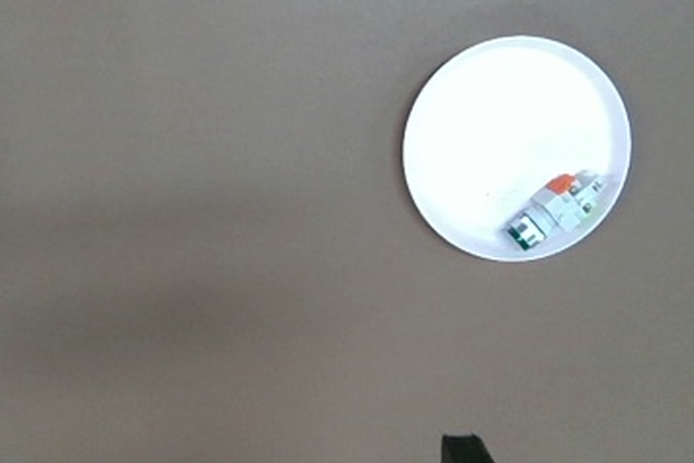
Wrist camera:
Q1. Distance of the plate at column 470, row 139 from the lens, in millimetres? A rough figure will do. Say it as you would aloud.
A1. six hundred thirty millimetres

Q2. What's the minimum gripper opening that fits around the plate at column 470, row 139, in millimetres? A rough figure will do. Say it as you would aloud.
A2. one hundred eighty-eight millimetres

